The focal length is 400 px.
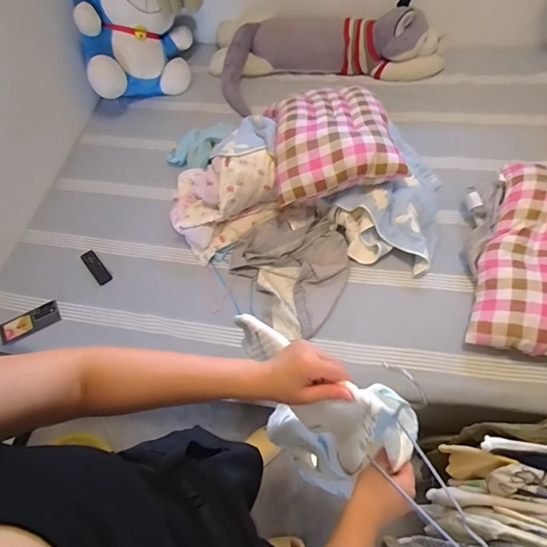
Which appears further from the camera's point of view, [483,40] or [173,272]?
[483,40]

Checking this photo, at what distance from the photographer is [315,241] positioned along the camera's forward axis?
1.194m

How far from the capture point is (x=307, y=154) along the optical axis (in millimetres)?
1110

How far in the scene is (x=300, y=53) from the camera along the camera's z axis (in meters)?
1.643

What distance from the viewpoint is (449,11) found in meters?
1.871

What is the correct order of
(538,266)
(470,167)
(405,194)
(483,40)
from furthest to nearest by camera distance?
(483,40)
(470,167)
(405,194)
(538,266)

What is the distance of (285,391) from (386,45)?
1.526 m

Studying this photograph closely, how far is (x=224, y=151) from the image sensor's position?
1182mm

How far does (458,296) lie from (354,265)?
0.292m

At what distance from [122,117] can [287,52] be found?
728 millimetres

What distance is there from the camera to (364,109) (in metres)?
1.245

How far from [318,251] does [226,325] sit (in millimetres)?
341

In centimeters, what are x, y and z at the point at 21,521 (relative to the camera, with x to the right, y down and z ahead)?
(-14.8, 14.6, 23.8)

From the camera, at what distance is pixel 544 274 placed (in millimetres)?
1000

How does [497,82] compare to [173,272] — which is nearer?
[173,272]

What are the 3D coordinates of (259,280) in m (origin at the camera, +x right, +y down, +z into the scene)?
(-0.041, 0.020, 1.182)

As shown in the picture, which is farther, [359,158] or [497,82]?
[497,82]

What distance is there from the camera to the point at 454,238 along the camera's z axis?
1.219 m

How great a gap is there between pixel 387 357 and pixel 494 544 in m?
0.419

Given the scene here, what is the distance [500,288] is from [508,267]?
0.205 feet

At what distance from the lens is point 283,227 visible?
1200mm

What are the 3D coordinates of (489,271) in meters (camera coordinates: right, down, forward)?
(0.556, -0.005, 1.039)

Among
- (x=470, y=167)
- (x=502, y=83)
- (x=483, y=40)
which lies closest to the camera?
(x=470, y=167)
